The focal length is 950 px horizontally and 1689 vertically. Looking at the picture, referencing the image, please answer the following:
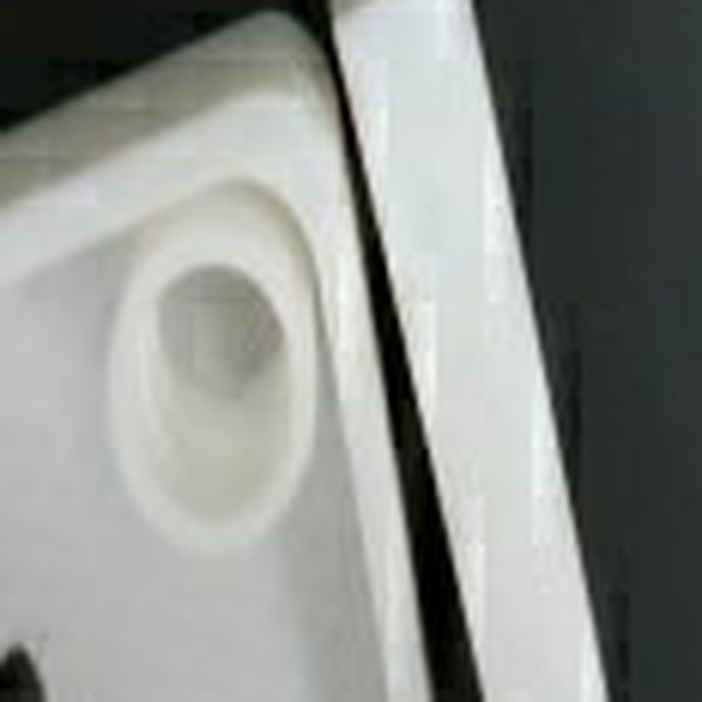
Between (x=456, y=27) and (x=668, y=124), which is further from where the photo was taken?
(x=668, y=124)

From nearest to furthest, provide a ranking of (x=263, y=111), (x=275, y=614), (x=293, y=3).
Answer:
1. (x=263, y=111)
2. (x=293, y=3)
3. (x=275, y=614)

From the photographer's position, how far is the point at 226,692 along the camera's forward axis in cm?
19.5

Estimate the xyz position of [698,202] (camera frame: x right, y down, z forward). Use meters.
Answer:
(0.068, -0.016, 0.183)

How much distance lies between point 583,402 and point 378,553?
51 mm

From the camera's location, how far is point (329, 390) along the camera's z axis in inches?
7.15

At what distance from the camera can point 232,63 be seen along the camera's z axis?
0.509 feet

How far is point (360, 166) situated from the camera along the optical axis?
161mm

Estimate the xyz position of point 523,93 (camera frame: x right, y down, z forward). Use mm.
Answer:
(32, -27, 176)

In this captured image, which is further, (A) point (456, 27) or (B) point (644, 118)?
(B) point (644, 118)

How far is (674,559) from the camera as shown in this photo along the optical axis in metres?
0.20

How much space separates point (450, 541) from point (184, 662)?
0.196ft

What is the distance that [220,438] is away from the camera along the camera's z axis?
16.8 cm

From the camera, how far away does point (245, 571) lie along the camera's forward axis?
189mm

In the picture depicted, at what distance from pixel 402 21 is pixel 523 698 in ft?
0.24

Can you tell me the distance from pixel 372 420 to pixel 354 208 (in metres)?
0.02

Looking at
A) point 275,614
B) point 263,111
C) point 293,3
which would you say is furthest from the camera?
point 275,614

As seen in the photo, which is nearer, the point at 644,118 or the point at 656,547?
the point at 644,118

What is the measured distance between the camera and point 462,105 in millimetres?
148

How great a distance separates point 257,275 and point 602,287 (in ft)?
0.24

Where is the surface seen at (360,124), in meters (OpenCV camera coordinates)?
(0.001, -0.020, 0.147)

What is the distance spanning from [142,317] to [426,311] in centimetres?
4.5

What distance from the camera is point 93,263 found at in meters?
0.17
